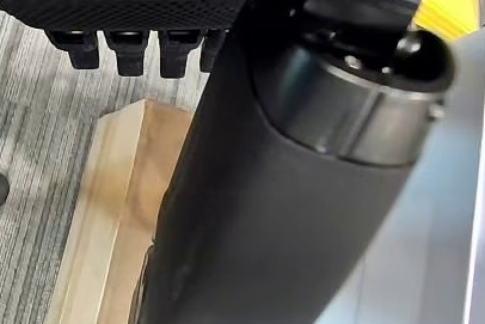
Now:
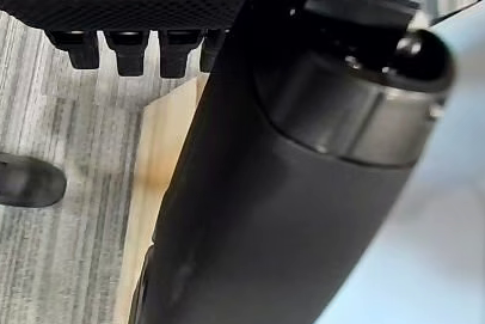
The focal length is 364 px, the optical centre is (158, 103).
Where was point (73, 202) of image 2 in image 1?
[14, 209]
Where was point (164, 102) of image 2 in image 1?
[114, 118]
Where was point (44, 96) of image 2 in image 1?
out of view
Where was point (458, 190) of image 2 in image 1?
hidden
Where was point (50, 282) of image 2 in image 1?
out of view
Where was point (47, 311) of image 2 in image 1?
out of view
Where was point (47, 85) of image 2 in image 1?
out of view
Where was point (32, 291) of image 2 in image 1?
out of view
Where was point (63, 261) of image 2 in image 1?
out of view
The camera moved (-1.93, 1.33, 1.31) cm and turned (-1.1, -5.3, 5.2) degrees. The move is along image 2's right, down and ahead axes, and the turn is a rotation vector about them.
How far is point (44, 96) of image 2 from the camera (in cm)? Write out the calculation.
In image 1: out of view, so can't triangulate
Estimated depth ≈ 52.3 cm
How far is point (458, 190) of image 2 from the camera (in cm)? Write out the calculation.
In image 1: hidden, so can't triangulate
Estimated depth ≈ 19.3 cm
